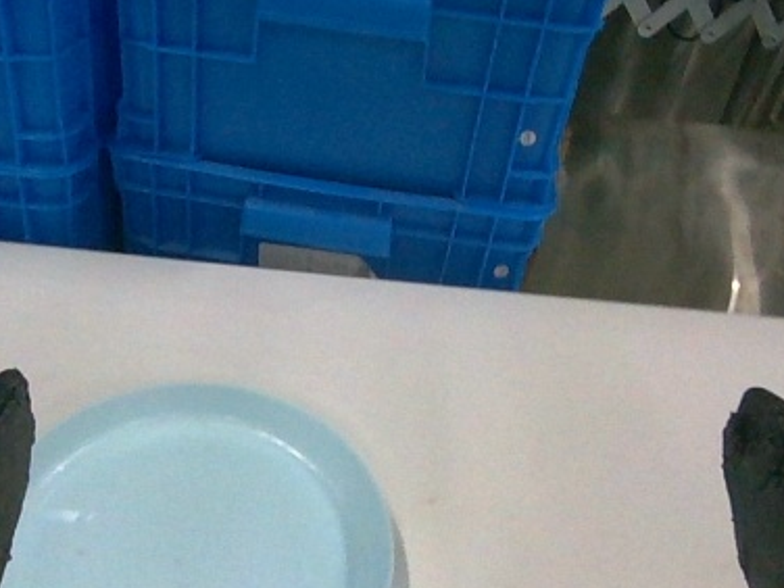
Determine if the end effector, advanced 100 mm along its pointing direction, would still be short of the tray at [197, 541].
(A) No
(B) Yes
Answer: B
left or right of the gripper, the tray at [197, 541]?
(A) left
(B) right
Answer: A
